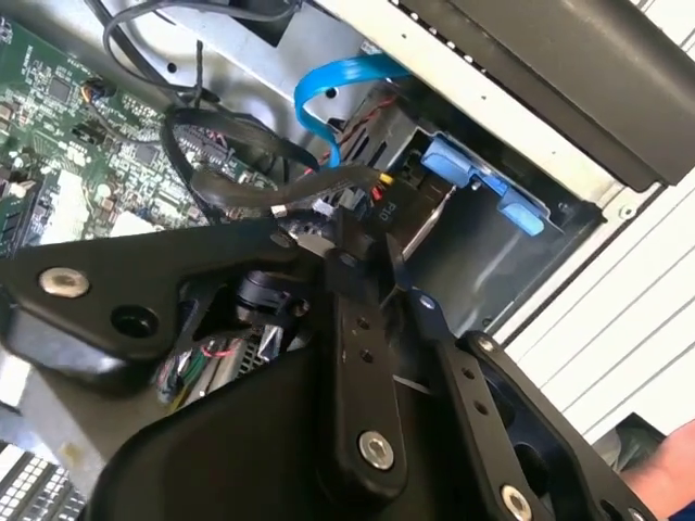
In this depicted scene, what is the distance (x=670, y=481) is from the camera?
1.748 feet

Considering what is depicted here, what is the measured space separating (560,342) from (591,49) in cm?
30.0

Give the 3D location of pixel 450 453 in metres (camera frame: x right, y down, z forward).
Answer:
(0.019, 0.035, 0.077)

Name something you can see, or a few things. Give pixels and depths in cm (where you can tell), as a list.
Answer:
- flat blue data cable [326,87]
- blue clip [447,162]: 14.0 cm
- motherboard [77,141]: 27.5 cm
- black wire connector [386,205]

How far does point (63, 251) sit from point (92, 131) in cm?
24.2

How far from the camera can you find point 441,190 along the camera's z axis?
15.3 cm

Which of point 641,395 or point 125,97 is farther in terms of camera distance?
point 641,395

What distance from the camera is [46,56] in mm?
255

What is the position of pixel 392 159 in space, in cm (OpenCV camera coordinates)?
(1.6, -3.5, 15.0)

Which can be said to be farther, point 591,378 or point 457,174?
point 591,378

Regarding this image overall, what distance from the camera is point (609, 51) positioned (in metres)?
0.12

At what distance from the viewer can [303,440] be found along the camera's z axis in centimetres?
7.0

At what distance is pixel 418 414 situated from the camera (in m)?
0.09

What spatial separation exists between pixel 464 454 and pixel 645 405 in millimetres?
610

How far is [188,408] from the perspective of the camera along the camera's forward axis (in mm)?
67

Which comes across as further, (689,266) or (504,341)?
(689,266)

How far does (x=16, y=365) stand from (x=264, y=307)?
2.04 inches

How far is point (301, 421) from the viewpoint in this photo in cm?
7.3
